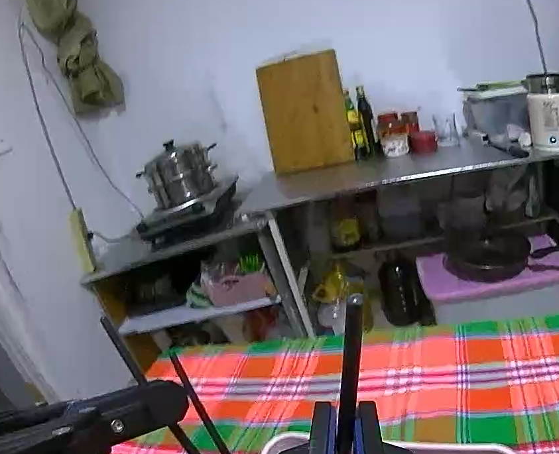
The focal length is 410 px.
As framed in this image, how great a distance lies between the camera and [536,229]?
1.346 metres

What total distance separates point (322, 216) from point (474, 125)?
678mm

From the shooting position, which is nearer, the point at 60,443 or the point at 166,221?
the point at 60,443

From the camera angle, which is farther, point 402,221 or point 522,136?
point 402,221

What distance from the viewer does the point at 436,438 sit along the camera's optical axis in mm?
317

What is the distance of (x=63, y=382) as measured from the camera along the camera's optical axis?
1.233m

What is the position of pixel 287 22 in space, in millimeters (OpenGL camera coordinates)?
(3, 806, -1458)

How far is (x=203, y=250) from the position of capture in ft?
4.766

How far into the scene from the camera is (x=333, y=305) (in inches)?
58.98

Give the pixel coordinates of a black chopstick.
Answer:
[353,346]

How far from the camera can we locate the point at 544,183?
1.380 meters

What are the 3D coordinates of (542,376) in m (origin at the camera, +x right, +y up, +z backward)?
(0.280, -0.149, -0.347)

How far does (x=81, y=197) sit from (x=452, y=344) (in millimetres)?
1440

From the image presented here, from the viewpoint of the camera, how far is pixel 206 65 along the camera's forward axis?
1.563m

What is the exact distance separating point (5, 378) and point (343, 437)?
2268 millimetres

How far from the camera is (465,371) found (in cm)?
40.3

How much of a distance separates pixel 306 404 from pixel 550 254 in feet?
3.829
